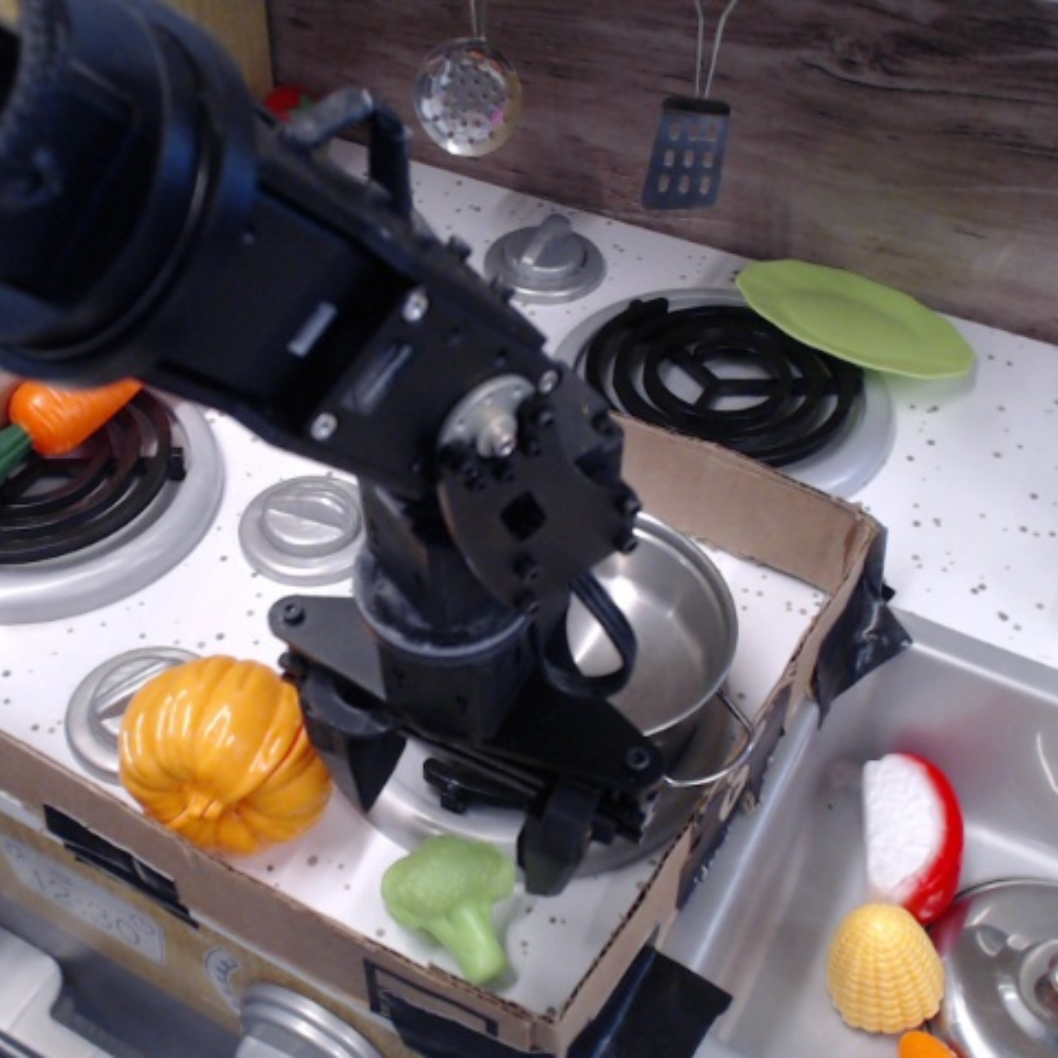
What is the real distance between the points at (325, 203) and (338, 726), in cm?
17.6
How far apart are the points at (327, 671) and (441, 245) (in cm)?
13.9
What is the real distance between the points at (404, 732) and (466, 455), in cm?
13.6
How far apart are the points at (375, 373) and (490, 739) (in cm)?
13.0
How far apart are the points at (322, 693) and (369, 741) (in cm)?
2.7
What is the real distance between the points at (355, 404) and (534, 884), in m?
0.19
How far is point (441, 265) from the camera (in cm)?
19.9
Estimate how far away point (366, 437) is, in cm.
20.6
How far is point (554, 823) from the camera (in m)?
0.31
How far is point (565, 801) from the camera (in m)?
0.31
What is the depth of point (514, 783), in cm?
32.6
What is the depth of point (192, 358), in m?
0.18
